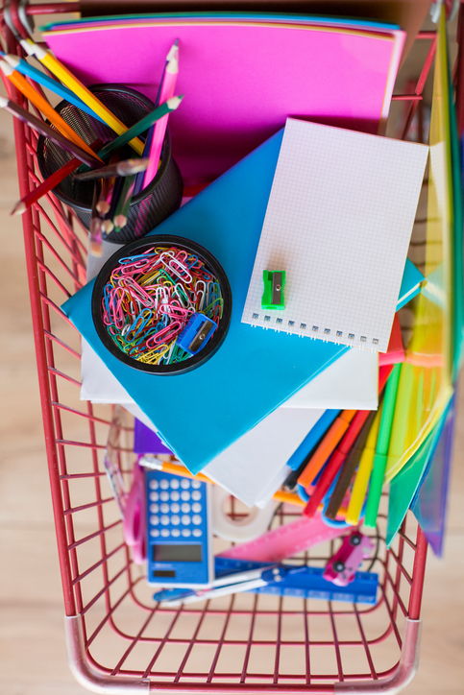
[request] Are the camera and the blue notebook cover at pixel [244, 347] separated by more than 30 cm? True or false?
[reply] True
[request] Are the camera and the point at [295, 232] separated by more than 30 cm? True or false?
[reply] True
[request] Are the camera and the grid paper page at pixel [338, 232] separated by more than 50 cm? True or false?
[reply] True
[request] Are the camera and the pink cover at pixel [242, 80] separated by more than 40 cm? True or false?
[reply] True
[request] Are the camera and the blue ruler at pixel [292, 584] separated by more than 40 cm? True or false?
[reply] True
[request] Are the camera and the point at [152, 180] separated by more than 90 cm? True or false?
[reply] False
